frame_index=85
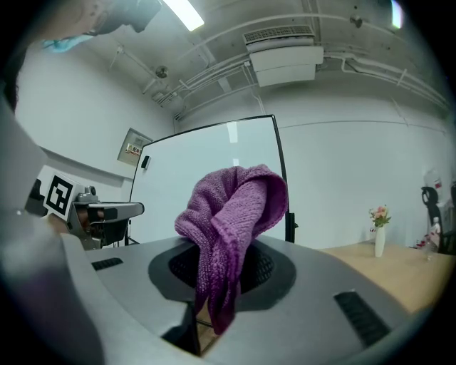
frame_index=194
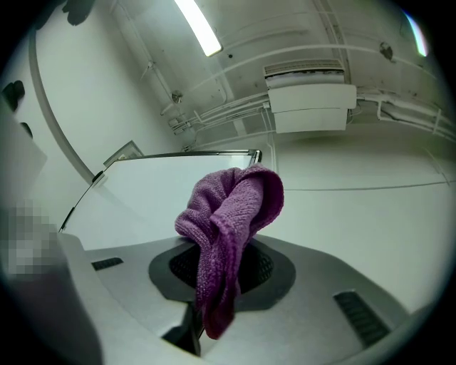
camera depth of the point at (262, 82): 121cm
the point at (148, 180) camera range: 28cm
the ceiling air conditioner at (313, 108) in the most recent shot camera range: 81cm
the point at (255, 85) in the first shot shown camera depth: 142cm
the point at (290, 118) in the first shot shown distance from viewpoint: 118cm
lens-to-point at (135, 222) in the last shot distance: 18cm
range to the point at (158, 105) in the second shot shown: 164cm
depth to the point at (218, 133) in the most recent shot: 193cm
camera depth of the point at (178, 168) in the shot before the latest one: 70cm
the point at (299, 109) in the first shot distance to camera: 115cm
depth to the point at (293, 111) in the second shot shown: 94cm
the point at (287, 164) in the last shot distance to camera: 105cm
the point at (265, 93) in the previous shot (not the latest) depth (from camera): 145cm
